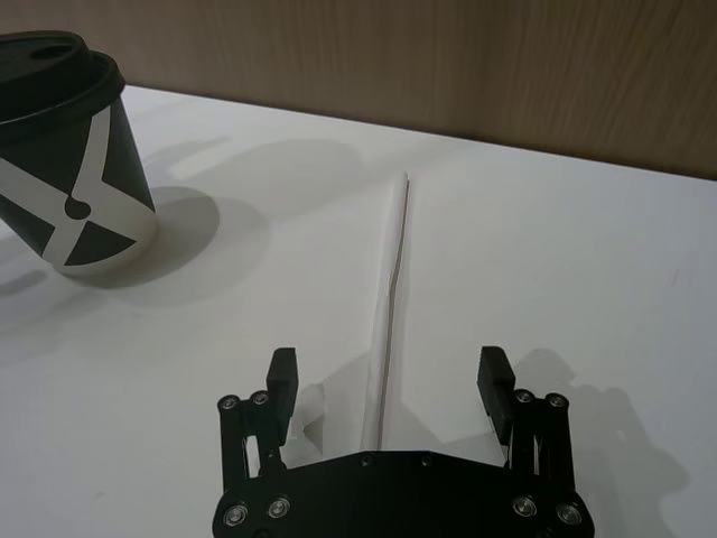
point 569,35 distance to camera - 10.1 in
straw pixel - 391,253
